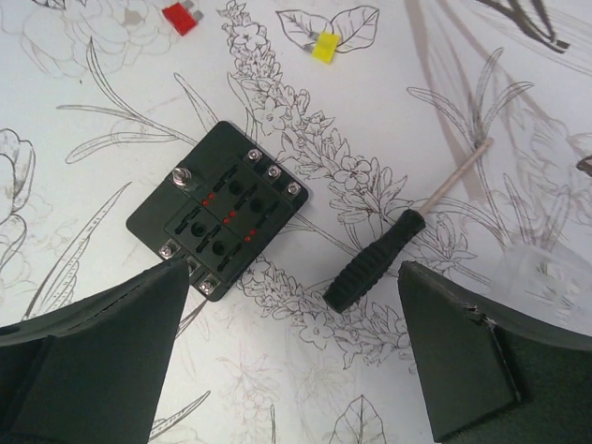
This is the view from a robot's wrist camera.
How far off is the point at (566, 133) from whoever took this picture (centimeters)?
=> 23.7 centimeters.
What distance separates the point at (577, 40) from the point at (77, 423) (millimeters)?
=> 332 millimeters.
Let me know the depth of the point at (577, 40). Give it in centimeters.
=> 24.5 centimeters.
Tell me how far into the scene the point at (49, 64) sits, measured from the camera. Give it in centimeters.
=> 22.3 centimeters.
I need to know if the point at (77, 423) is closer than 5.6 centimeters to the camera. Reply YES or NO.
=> NO.
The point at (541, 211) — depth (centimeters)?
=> 23.1 centimeters.
